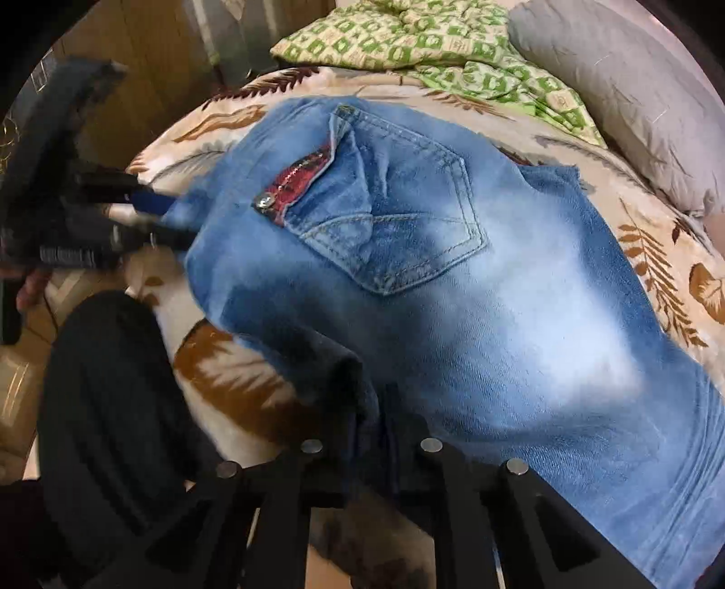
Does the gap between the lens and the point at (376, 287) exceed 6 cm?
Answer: yes
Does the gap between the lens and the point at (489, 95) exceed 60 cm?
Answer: no
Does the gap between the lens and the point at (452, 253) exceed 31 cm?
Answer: no
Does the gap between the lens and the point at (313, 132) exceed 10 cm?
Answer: yes
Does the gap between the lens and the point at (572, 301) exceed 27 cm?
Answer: no
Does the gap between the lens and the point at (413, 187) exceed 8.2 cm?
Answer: yes
